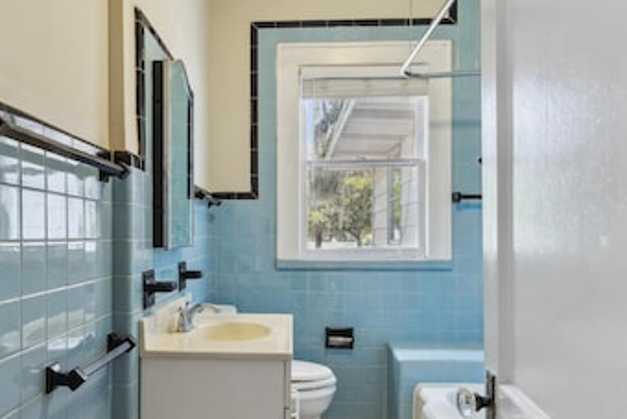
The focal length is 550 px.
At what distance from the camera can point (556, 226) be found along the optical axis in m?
0.69

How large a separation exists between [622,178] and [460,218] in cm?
280

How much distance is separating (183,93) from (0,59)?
4.49 ft

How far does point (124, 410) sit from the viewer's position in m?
1.54

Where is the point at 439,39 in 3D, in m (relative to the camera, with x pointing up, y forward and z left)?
(0.98, 3.31, -0.72)

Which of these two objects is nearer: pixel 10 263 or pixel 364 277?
pixel 10 263

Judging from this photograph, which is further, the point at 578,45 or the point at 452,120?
the point at 452,120

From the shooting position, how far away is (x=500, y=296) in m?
0.88

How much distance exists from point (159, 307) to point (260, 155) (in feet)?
5.04

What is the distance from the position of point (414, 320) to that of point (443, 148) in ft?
3.34

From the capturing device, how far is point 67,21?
4.21ft

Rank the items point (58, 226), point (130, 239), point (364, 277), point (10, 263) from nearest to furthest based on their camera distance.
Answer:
point (10, 263)
point (58, 226)
point (130, 239)
point (364, 277)

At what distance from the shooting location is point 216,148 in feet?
10.6

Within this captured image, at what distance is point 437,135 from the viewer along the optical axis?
10.9 feet

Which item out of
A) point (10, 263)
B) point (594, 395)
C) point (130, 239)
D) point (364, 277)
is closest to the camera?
point (594, 395)

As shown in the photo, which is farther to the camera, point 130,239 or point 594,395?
point 130,239

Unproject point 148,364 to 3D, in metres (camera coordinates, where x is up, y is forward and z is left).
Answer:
(-0.48, 1.65, 0.52)

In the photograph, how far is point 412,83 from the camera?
131 inches

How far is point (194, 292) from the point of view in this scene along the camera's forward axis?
2.67 m

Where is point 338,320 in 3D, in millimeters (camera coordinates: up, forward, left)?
(-653, 3202, -137)

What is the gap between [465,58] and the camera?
3291 millimetres

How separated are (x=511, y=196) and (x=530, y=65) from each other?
0.19 meters

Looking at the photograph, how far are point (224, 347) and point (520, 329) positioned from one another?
3.52 ft
